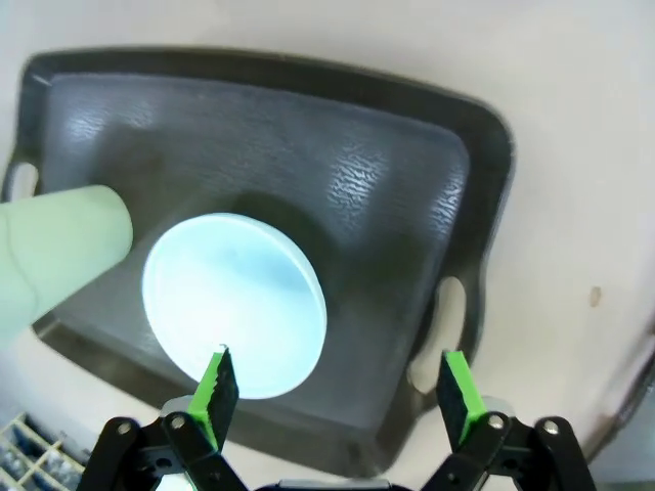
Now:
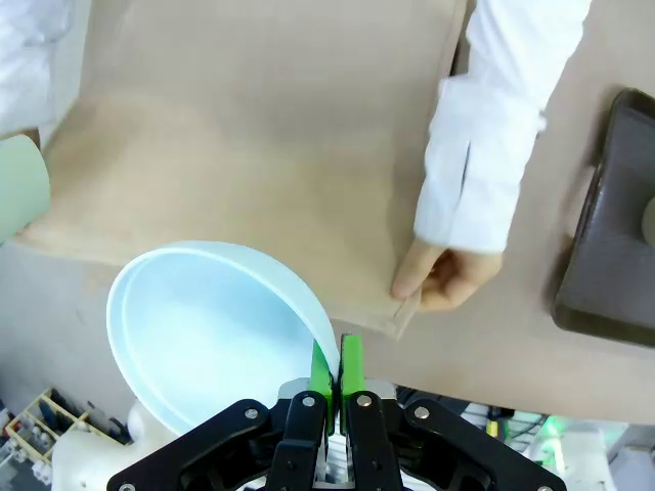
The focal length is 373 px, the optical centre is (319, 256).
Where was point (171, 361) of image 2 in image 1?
out of view
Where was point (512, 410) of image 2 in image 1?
out of view
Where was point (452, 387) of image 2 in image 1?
out of view
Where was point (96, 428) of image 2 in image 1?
[68, 456]
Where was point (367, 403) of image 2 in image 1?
on the gripper
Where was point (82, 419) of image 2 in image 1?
[54, 447]
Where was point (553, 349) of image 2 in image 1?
out of view
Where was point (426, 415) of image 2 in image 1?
on the gripper
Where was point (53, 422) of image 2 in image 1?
[26, 447]
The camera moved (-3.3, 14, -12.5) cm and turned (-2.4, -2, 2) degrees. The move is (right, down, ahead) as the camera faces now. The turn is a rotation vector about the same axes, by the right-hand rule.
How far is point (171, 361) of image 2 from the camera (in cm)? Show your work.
In image 1: out of view, so can't triangulate
Depth ~ 18.2 cm
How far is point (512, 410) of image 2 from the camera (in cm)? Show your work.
In image 1: out of view, so can't triangulate
Depth ~ 43.8 cm
